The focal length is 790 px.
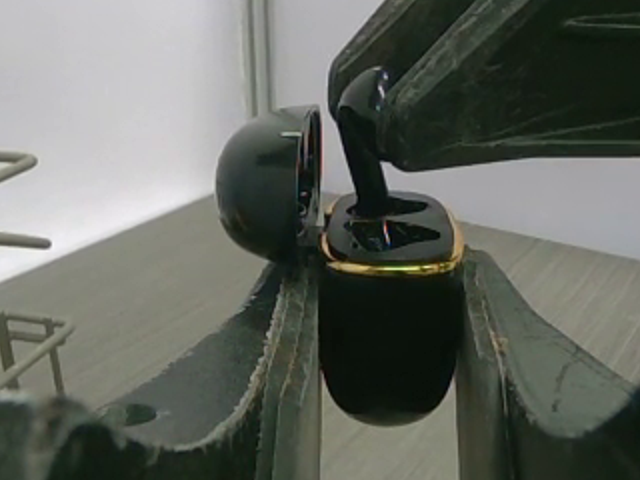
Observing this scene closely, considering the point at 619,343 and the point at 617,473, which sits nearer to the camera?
the point at 617,473

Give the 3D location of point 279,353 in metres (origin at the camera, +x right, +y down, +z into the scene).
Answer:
(-0.005, 0.013, 0.097)

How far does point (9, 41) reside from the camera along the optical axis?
30.33 inches

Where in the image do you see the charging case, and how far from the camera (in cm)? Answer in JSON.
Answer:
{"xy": [389, 357], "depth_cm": 12.2}

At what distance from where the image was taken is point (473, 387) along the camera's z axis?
0.322 feet

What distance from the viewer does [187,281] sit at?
0.78 m

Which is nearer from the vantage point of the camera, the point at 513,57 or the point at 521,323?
the point at 521,323

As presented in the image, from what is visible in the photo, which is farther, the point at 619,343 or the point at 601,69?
the point at 619,343

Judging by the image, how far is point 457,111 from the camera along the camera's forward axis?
12.7 cm

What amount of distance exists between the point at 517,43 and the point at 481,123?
0.048 feet

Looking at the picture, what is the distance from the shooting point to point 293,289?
0.394 feet

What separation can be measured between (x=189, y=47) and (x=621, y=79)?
86.9cm

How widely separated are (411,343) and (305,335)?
0.073ft

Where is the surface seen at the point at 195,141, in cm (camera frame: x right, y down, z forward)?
(-15.5, -12.5, 100.3)

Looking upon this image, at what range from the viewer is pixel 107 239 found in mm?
887

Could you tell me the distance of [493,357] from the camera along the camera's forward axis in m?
0.09

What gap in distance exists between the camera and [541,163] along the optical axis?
0.85 m

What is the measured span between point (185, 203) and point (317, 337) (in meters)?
0.91
